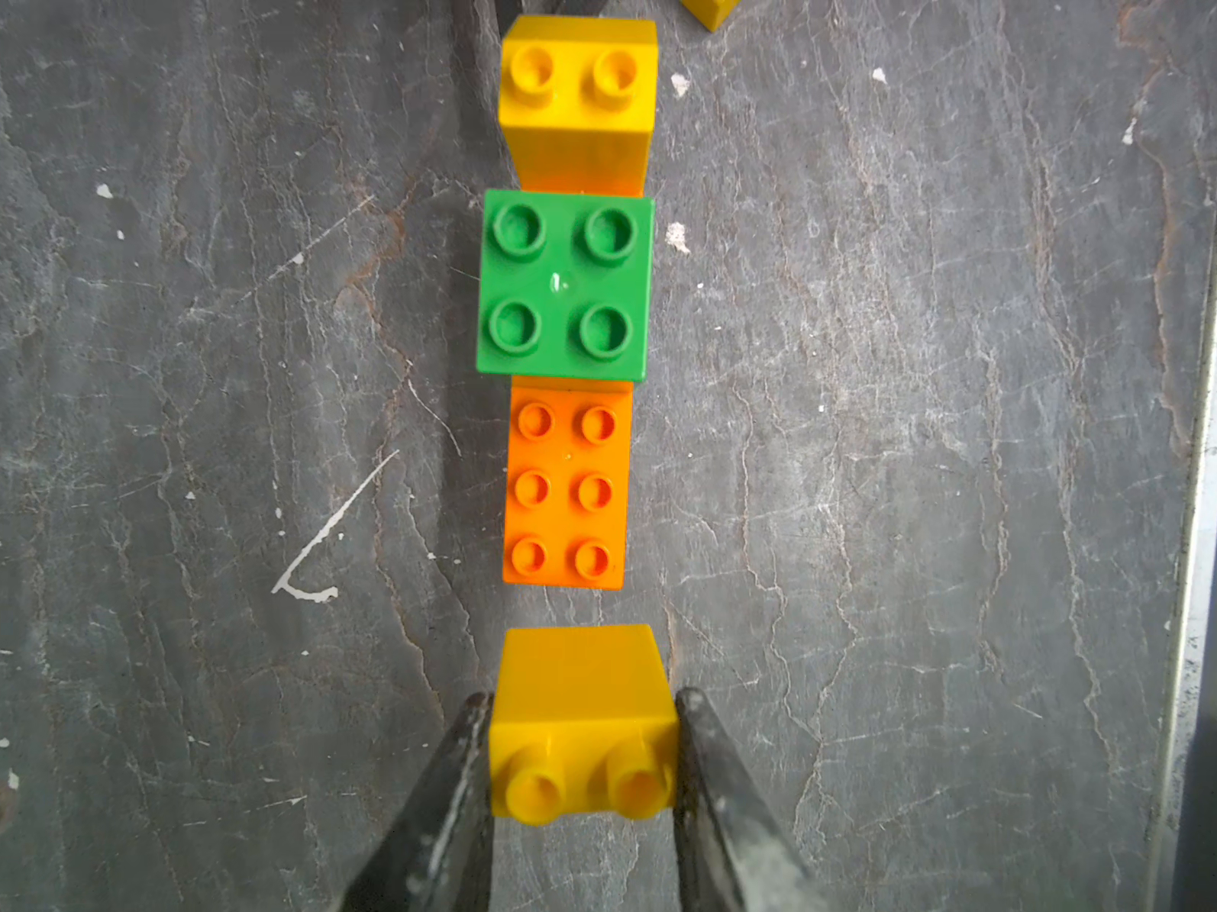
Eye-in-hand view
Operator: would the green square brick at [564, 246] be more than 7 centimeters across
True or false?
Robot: false
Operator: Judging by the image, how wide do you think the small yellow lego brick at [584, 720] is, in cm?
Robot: Roughly 3.0 centimeters.
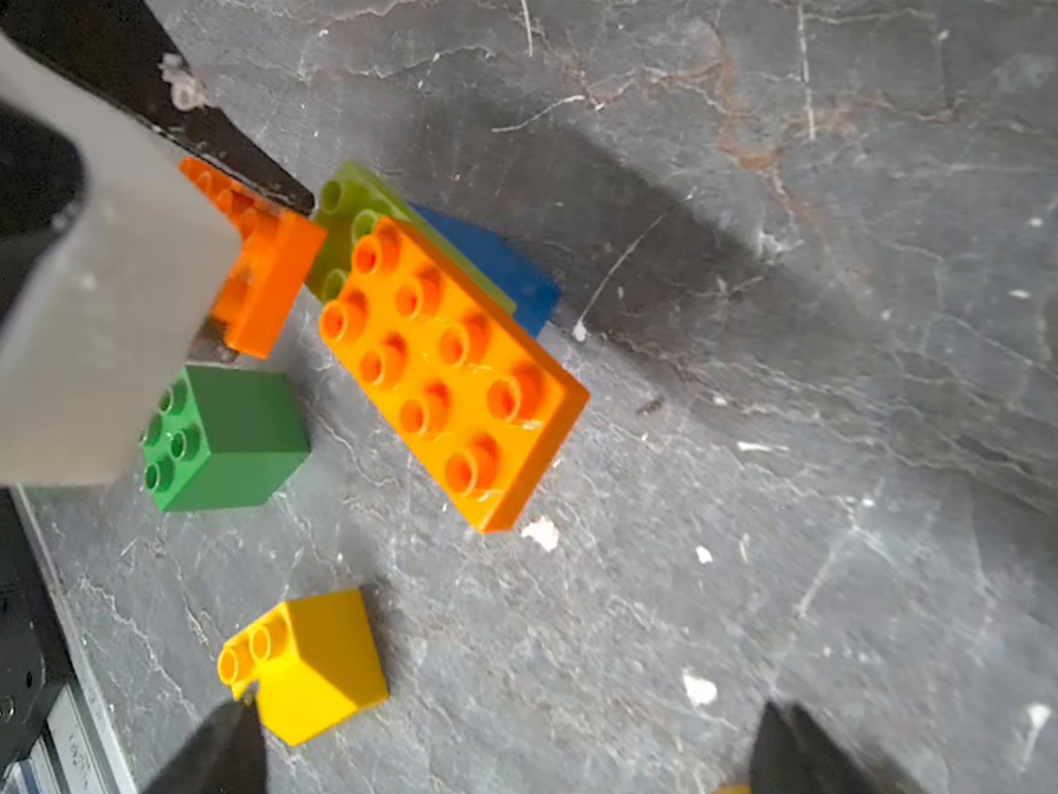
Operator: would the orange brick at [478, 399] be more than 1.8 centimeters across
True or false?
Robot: true
